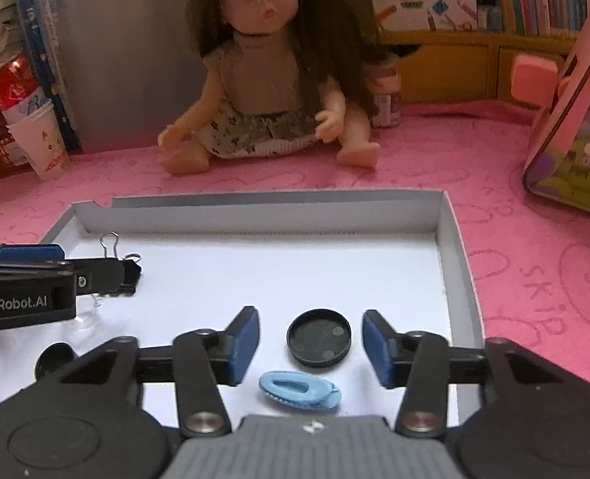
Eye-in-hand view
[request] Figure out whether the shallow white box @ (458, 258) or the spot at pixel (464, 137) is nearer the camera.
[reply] the shallow white box @ (458, 258)
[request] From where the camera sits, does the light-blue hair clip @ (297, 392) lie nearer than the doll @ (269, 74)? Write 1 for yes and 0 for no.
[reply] 1
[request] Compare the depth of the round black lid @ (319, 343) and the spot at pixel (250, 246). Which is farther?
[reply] the spot at pixel (250, 246)
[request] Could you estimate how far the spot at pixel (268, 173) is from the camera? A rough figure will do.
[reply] 0.33 m
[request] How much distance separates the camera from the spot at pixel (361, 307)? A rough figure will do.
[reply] 0.20 m
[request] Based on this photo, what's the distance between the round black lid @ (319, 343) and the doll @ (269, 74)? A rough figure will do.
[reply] 0.25 m
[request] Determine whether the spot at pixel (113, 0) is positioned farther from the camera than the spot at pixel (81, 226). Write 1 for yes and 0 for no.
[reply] 1
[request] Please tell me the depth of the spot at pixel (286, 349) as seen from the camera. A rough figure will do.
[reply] 0.19 m
